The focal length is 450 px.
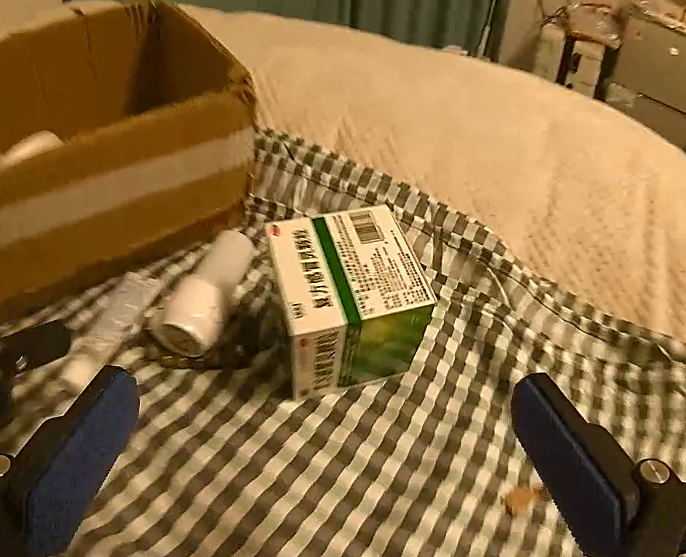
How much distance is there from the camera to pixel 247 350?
0.300 m

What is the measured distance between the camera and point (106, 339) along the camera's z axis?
276 millimetres

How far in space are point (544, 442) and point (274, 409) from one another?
0.658 feet

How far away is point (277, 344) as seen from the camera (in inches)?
11.95

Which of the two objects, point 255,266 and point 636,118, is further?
point 636,118

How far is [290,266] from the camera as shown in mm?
232

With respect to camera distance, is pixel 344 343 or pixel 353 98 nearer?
pixel 344 343

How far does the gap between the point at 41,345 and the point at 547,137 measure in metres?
0.469

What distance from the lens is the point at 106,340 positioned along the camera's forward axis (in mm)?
275

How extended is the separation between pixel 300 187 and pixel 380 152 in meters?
0.084

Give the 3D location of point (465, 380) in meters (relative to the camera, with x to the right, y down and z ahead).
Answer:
(0.085, 0.071, 0.299)

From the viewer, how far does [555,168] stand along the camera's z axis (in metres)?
0.395

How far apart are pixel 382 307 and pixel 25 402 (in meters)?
0.243

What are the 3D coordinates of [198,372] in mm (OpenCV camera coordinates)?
(-95, 63, 284)

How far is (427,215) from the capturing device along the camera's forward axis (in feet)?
1.185

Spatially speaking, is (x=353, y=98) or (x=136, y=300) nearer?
(x=136, y=300)

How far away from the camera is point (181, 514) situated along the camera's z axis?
0.704ft

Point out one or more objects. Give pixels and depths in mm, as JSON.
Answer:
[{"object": "bed", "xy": [510, 162], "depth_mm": 401}, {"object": "green-and-white carton", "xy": [353, 297], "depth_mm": 224}, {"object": "checked cloth", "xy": [328, 519], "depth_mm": 223}]
